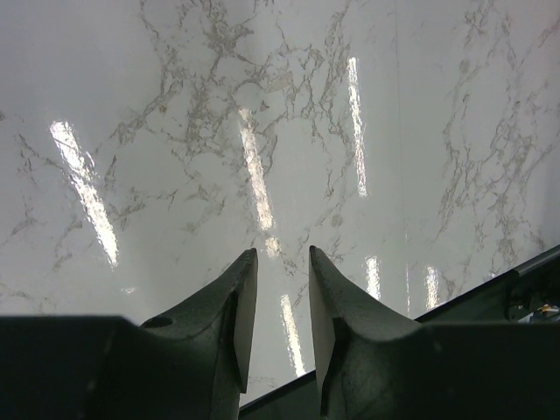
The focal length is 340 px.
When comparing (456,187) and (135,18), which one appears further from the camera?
(456,187)

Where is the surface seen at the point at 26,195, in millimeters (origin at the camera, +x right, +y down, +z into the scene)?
(-166, -10, 218)

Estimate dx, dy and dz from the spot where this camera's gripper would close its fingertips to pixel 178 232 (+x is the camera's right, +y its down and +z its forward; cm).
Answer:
(-8.1, -0.3, 11.7)

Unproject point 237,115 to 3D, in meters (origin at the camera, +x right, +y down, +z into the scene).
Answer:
(-0.036, -0.071, 0.256)

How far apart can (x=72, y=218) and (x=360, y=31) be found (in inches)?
10.18

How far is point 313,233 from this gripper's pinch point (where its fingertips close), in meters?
0.171

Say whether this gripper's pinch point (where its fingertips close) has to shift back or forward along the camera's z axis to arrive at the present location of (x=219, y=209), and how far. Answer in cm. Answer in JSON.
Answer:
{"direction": "forward", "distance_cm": 12.4}

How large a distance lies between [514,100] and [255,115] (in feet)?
0.978

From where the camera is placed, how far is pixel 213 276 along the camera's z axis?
291mm

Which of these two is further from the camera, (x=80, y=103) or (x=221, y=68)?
(x=221, y=68)

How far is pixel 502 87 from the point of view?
14.07 inches

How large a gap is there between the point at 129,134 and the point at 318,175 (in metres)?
0.153

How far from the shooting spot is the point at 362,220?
33.7cm

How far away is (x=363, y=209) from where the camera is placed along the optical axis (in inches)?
13.14

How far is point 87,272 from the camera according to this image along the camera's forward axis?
0.248 meters

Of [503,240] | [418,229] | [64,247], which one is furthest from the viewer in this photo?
[503,240]

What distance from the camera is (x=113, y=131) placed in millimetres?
226

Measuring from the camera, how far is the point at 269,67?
10.01 inches

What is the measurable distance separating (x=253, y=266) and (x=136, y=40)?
0.577ft

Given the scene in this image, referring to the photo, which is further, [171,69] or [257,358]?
[257,358]

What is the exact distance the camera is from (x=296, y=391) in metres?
0.372

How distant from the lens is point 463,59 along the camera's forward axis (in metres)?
0.325

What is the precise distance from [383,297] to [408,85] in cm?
22.5

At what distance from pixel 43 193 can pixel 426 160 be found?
0.328 m

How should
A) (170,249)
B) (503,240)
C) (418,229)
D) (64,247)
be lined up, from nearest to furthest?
(64,247)
(170,249)
(418,229)
(503,240)

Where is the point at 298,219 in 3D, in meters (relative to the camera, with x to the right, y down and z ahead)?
(0.012, 0.007, 0.307)

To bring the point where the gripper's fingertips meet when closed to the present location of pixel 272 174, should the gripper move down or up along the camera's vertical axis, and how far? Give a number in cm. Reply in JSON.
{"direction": "up", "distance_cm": 4.9}
